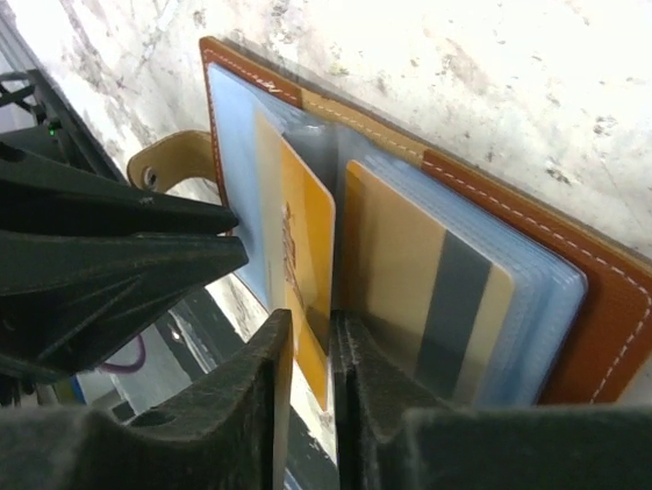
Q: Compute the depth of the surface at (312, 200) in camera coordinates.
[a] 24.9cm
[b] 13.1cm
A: [b]
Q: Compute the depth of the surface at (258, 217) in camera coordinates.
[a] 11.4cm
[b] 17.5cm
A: [b]
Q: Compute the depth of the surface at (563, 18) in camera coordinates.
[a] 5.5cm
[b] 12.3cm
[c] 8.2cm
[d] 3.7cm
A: [c]
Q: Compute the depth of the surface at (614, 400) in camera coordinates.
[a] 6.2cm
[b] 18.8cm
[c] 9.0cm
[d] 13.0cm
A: [c]
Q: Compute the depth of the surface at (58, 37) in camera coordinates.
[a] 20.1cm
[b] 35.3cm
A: [b]
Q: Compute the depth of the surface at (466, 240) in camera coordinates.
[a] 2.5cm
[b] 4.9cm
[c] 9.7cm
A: [c]
